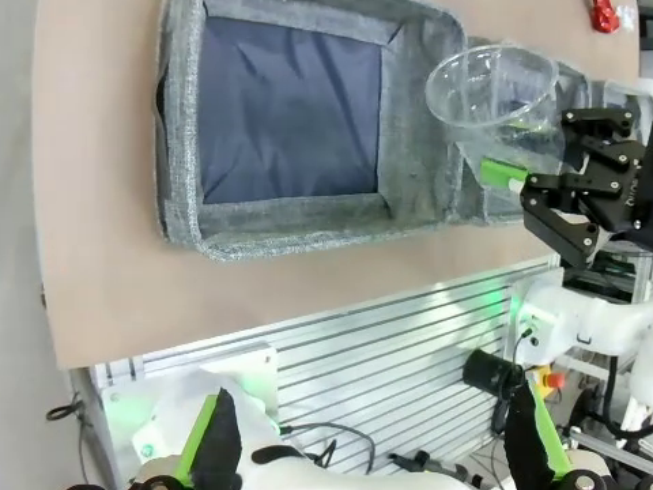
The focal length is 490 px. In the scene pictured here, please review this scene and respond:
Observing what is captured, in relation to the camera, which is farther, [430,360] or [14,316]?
[14,316]

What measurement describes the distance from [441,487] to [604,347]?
71.1 centimetres

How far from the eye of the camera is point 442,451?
3.205 ft

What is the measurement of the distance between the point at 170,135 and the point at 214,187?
0.266ft

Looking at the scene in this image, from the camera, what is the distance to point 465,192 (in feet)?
1.803

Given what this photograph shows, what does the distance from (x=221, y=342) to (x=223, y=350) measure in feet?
0.045

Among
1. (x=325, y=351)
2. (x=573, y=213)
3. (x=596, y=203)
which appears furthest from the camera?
(x=325, y=351)

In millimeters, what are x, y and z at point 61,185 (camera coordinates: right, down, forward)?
(-204, -48, 342)

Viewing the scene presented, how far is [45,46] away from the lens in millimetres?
310

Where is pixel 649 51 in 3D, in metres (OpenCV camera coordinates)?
(1.295, -0.811, 1.590)

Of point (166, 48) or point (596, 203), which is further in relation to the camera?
point (166, 48)

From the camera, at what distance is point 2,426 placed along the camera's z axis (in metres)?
1.034

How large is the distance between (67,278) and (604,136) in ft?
1.414

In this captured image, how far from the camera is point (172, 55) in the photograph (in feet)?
1.071

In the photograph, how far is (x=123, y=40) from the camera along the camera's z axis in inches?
13.63

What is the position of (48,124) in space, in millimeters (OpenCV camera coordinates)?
(-210, -93, 325)

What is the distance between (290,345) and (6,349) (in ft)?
2.742

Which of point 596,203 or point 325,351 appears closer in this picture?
point 596,203

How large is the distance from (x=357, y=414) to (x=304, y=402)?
12.3 centimetres

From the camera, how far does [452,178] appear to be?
19.20 inches

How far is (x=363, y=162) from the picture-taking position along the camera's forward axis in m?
0.511

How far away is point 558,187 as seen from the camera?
30.8cm

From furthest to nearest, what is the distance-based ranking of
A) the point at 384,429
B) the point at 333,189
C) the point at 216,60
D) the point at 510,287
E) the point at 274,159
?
the point at 510,287
the point at 384,429
the point at 333,189
the point at 274,159
the point at 216,60
